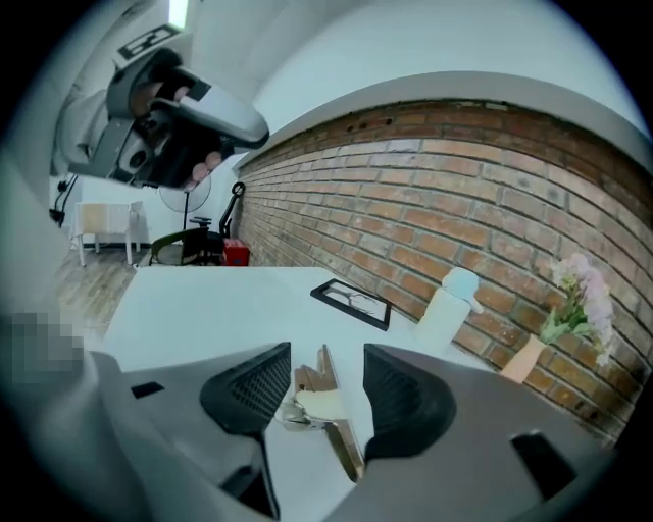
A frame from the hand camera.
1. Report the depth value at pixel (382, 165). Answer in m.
0.453 m.
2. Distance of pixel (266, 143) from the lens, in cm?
96.2 cm.
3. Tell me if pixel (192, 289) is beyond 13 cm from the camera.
Yes.
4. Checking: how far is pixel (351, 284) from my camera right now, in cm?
54.0 cm.
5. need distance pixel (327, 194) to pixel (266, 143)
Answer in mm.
844 mm.
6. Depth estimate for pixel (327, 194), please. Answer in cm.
63.8 cm.
